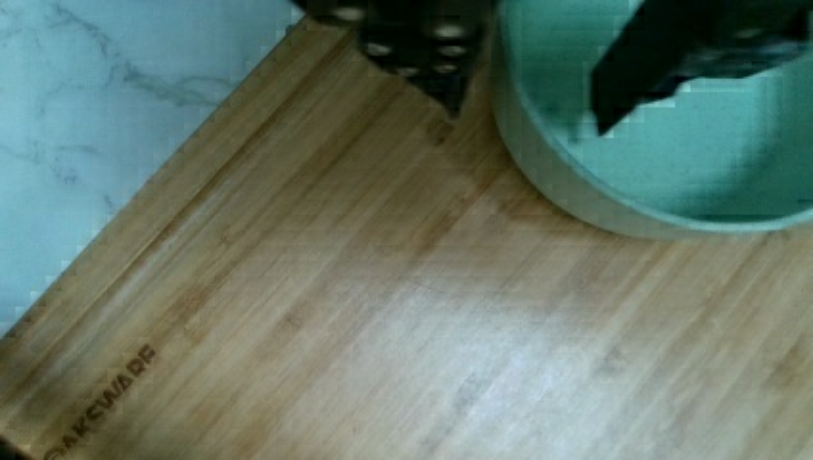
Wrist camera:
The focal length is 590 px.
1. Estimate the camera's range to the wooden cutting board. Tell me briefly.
Maybe 200 millimeters.
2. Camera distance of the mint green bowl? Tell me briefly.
About 202 millimeters.
